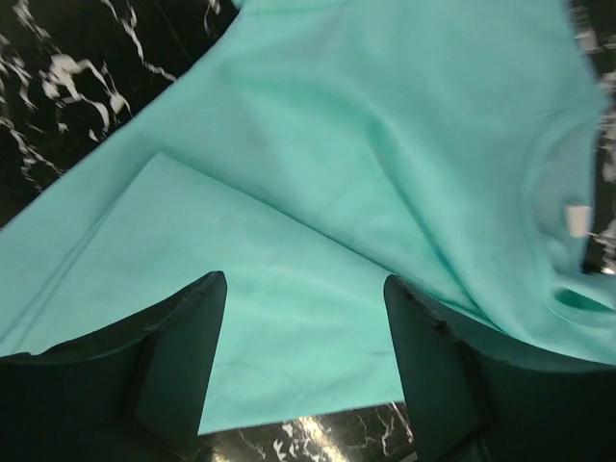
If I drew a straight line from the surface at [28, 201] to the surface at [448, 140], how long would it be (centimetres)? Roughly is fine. 27 cm
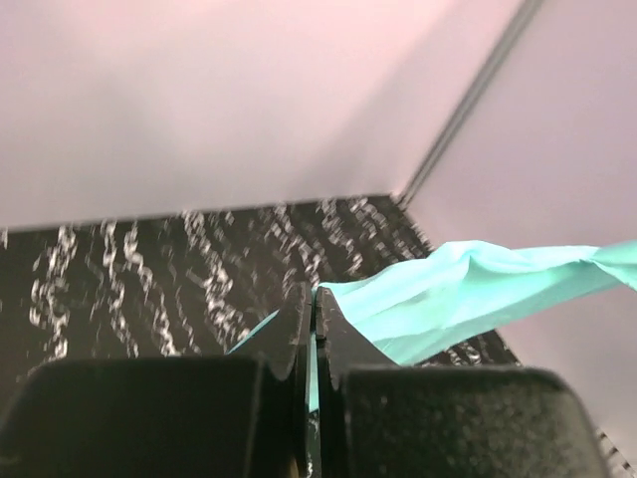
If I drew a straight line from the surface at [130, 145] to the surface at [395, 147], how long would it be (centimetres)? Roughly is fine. 63 cm
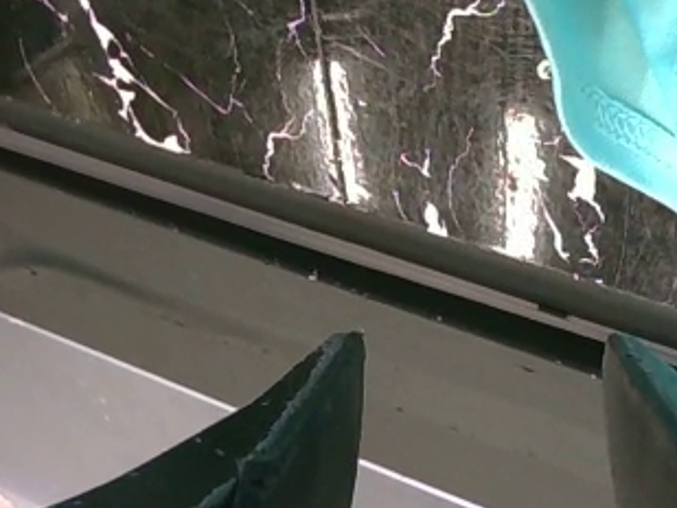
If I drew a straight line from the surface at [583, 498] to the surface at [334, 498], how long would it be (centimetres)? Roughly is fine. 24 cm
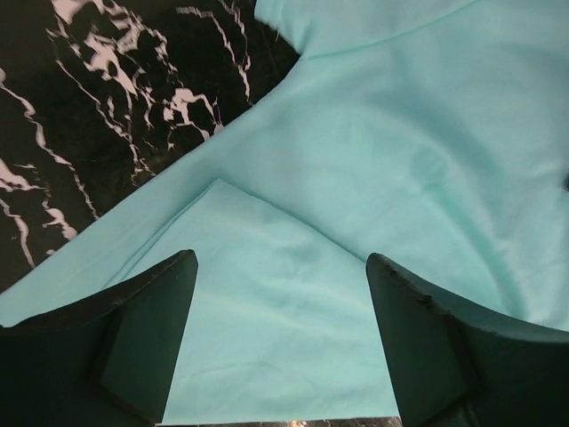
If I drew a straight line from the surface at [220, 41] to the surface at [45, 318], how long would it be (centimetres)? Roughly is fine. 19 cm
